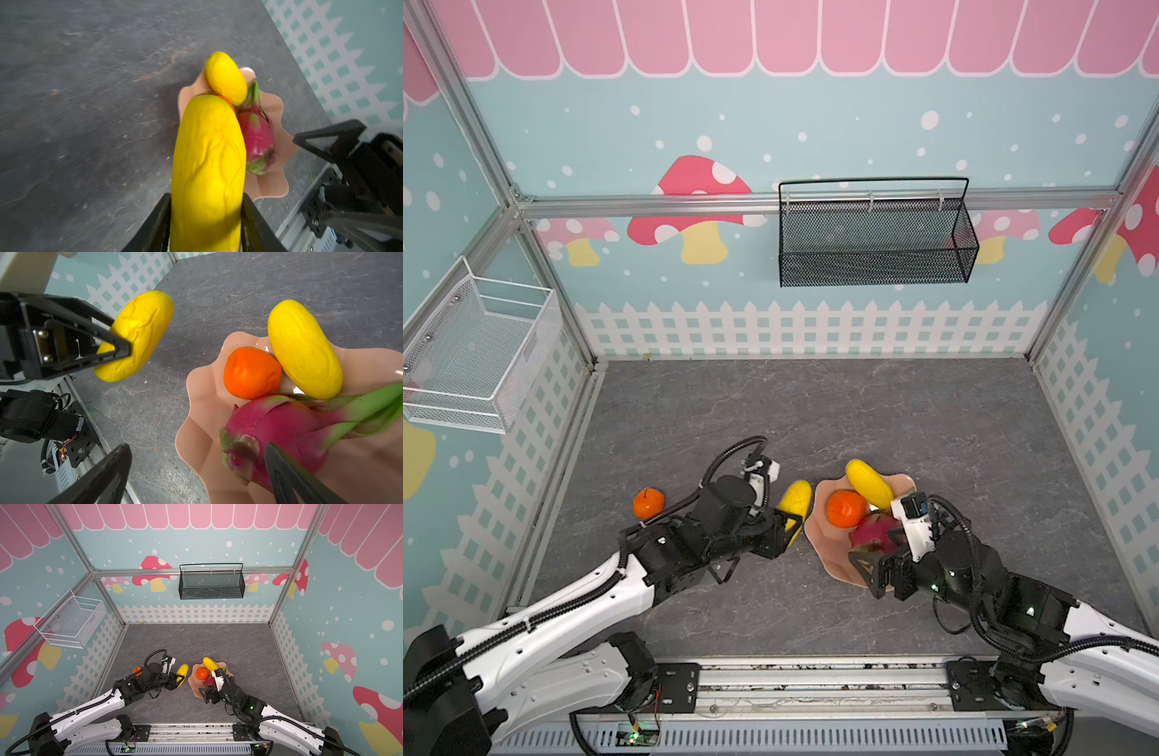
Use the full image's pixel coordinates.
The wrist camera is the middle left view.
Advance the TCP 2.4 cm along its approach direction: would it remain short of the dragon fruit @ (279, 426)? Yes.
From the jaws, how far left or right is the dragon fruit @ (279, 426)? Probably 0.078 m right.
